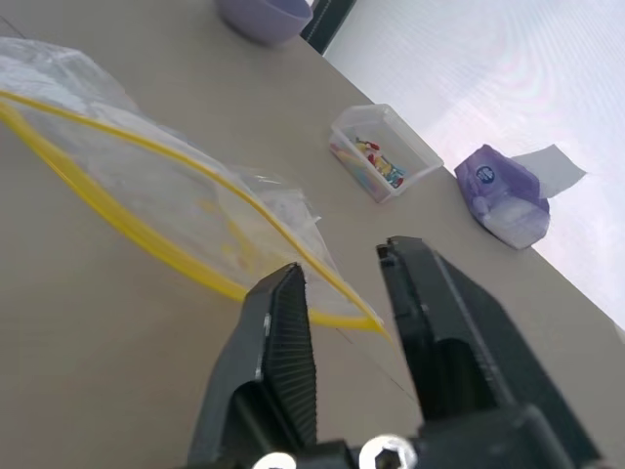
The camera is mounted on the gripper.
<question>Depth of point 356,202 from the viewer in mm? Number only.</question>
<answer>385</answer>
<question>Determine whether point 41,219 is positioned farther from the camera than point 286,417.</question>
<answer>Yes.</answer>
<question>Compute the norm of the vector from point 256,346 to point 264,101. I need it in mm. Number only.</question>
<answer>378</answer>
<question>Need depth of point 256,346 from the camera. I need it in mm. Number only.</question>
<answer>70</answer>
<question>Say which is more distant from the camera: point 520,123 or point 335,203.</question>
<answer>point 520,123</answer>
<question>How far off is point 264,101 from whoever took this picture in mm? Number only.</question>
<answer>410</answer>
